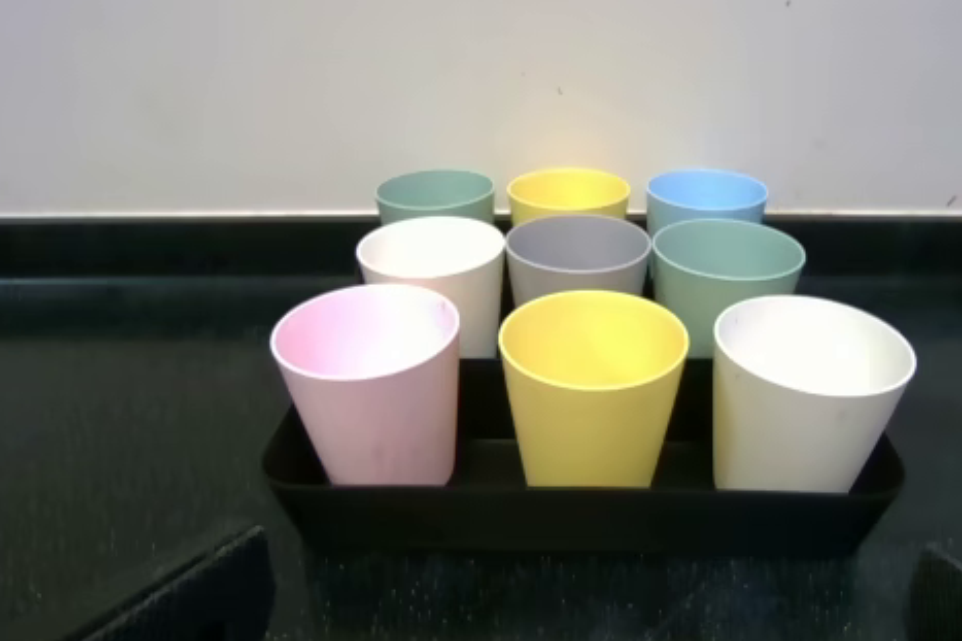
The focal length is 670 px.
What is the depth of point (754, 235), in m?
0.378
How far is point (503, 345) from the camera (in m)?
0.268
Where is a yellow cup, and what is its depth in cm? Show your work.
Location: (594, 345)
Edges: (593, 291), (593, 485)
Size in pixels = 485 - 291 = 194 px
True size ≈ 8.8 cm
Depth = focal length × true size / size in pixels = 670 × 8.8 / 194 = 30.4 cm
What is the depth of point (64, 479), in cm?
33.3
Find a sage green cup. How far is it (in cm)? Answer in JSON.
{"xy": [744, 256], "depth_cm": 38.3}
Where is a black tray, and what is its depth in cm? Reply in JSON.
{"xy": [474, 514], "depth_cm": 27.6}
